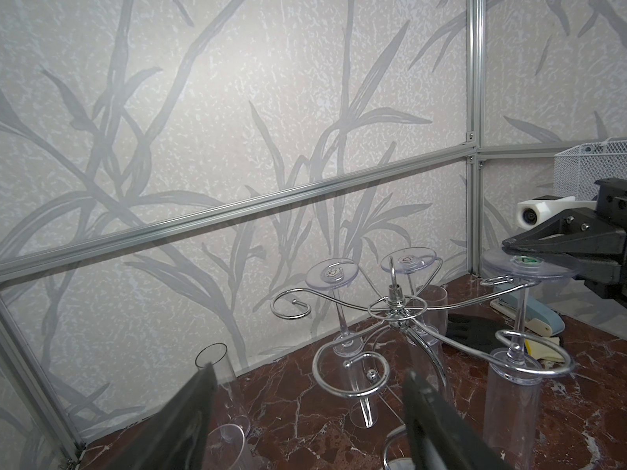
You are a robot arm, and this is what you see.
Give me the depth of the spot at (359, 65). Roughly is fine. Reply in plain English. -> The depth of the spot at (359, 65) is 26 inches.
Give me the depth of the spot at (571, 327). Roughly is fine. Reply in plain English. -> The depth of the spot at (571, 327) is 24 inches.
Give me the depth of the spot at (61, 186). Roughly is fine. Reply in plain English. -> The depth of the spot at (61, 186) is 19 inches.
